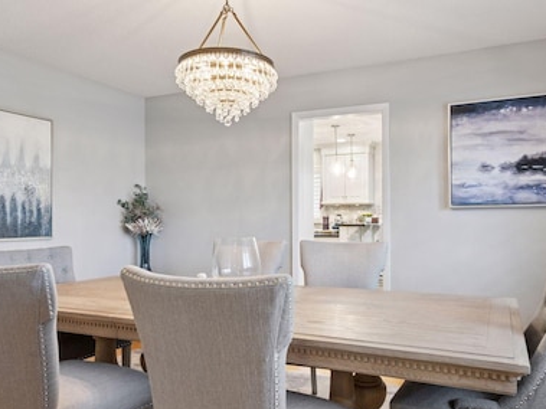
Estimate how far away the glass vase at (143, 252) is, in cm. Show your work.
Opposite edges: (144, 234), (143, 269)
Real size ≈ 34.8 cm
Size in the image = √((144 − 143)² + (269 − 234)²) = 35 px
Focal length ≈ 470 px
Depth = focal length × real size ÷ size in the image = 470 × 34.8 ÷ 35 = 467.3 cm
